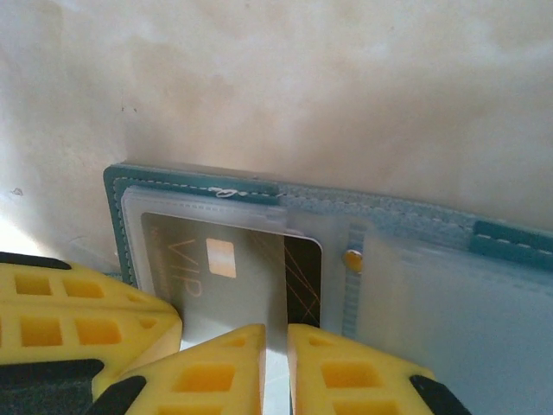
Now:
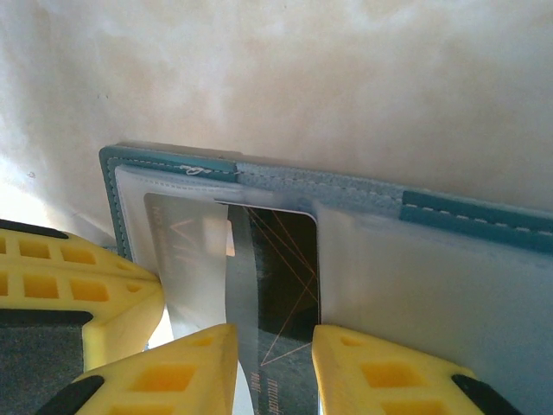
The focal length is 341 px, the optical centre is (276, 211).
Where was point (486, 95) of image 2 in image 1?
out of view
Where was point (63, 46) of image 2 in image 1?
[79, 48]
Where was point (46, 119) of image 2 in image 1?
[45, 131]
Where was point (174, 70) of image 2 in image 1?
[233, 86]
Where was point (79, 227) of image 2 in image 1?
[79, 253]
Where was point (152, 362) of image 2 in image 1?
on the gripper
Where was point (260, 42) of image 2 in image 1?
[353, 64]
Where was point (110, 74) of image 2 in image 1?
[142, 85]
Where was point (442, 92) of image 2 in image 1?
out of view
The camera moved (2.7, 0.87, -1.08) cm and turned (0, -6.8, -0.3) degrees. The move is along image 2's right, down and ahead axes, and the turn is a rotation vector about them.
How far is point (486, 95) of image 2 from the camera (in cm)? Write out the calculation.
Same point in image 1: out of view, so can't triangulate
Depth ≈ 5.8 cm
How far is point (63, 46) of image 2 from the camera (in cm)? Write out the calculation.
Same point in image 1: (79, 48)
Lens distortion: small
Without the rotation = (79, 48) rotated by (0, 6.8, 0.3) degrees = (131, 57)
Disparity in x = 131 - 63 = 68 px
Pixels from centre = 131 - 276 = -145 px
Depth = (focal length · move right - pixels from centre · move ahead) / disparity = (341 · 2.7 - (-145) · (-1.08)) / 68 = (920.7 - 156.6) / 68 = 764.1 / 68 = 11.2 cm
